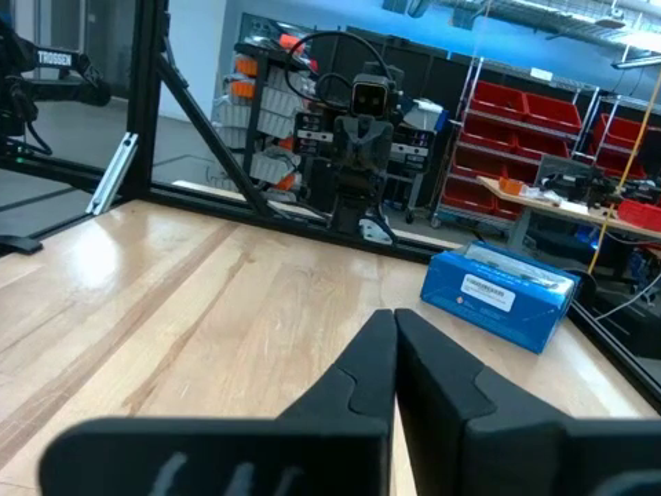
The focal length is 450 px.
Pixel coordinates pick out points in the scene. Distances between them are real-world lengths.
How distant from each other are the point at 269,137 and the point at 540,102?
235.9 cm

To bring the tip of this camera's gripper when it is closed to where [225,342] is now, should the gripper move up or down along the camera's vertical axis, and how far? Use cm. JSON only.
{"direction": "down", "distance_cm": 6.7}

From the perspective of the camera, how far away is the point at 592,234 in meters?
2.92

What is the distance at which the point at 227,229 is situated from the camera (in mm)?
698

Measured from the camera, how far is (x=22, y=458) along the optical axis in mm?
259

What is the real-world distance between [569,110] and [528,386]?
3794 millimetres

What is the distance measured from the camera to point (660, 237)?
223.3 cm

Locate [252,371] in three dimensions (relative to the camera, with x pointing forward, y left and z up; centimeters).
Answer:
(37.9, 6.6, -10.5)

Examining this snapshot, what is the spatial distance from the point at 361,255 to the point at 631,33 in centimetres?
480.7

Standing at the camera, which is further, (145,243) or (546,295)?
(145,243)

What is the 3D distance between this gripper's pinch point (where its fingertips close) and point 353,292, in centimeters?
46.9

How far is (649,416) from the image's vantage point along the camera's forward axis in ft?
1.44

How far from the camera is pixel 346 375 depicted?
6.9 cm

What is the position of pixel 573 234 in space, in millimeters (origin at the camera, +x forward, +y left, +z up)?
(2962, -1656, 89)

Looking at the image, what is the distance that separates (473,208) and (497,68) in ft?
3.87

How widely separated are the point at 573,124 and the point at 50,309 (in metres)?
4.03

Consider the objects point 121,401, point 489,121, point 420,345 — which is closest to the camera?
point 420,345

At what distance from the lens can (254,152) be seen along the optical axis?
259.7cm

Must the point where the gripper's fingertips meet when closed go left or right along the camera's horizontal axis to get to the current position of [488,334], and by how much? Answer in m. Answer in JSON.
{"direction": "right", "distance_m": 0.181}

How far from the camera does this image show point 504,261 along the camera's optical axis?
630 mm

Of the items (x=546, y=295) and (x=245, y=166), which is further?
(x=245, y=166)

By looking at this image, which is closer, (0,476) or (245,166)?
(0,476)

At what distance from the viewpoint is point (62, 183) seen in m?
0.74

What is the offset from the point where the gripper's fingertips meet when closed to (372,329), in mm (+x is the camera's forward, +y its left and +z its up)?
(-18, 5, 2)

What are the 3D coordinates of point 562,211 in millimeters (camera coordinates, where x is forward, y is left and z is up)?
(2223, -1185, 186)

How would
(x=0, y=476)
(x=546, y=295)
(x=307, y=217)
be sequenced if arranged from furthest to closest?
(x=307, y=217), (x=546, y=295), (x=0, y=476)

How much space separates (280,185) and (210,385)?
2.51 meters
